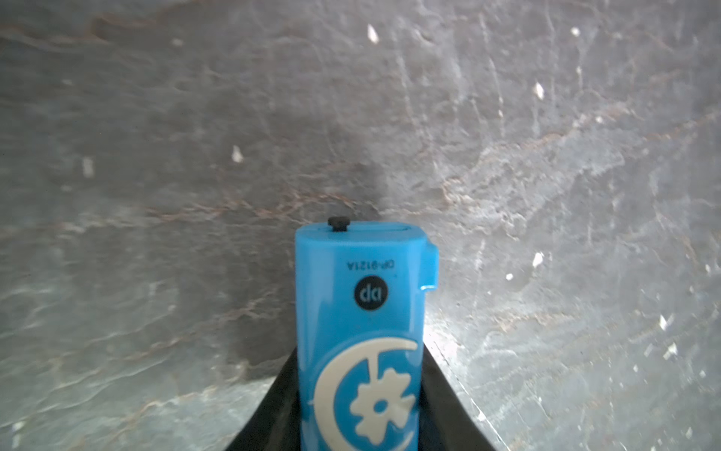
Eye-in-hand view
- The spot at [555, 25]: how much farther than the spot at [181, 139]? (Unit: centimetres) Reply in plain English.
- Around 2.4 centimetres, I think.
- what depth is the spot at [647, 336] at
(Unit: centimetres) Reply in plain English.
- The depth is 14.7 centimetres.
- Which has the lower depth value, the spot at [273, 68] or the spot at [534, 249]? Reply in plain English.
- The spot at [273, 68] sits closer.
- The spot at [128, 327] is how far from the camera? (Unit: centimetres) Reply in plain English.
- 7.9 centimetres from the camera.
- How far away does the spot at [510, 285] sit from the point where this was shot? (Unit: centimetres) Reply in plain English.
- Estimated at 11.4 centimetres.
